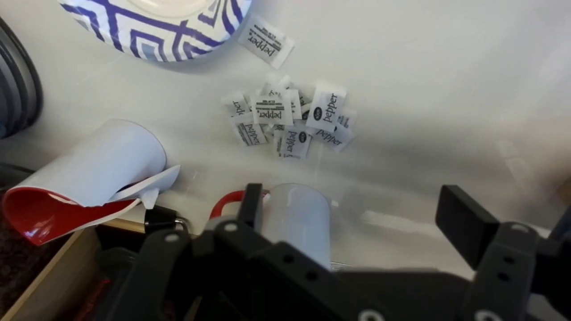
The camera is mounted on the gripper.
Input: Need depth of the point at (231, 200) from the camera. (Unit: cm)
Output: 35.3
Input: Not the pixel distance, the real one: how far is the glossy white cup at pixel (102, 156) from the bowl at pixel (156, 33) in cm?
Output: 11.6
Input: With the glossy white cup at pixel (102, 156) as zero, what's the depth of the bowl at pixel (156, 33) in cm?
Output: -4.1
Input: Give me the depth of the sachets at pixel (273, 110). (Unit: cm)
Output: 28.1
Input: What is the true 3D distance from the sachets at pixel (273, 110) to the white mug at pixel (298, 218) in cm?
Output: 9.8
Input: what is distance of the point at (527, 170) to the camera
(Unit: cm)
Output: 28.3
